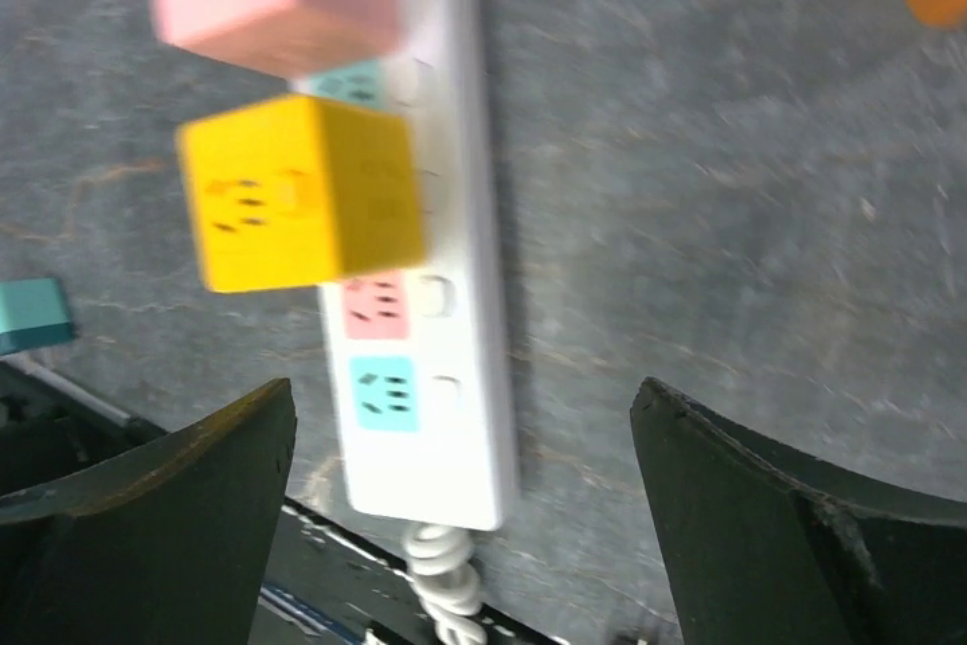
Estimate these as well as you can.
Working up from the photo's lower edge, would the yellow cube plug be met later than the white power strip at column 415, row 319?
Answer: yes
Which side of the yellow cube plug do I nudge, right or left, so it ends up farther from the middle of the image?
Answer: right
